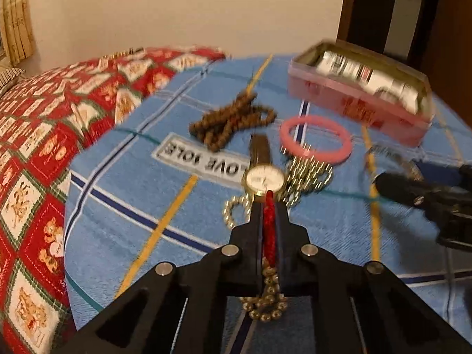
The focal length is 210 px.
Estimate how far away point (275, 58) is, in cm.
35.4
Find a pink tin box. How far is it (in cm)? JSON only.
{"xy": [336, 93], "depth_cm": 24.3}
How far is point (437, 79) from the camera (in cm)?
110.8
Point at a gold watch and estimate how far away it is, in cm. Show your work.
Pixel: (263, 177)
Opposite edges: (249, 165), (283, 172)
Apparent size = sqrt((283 - 249)^2 + (172 - 165)^2) = 35 px
True size: about 2.8 cm
Depth = focal length * true size / apparent size = 210 * 2.8 / 35 = 16.8 cm
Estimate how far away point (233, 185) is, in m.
0.17
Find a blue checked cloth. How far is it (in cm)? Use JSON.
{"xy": [122, 188], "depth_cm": 14.2}
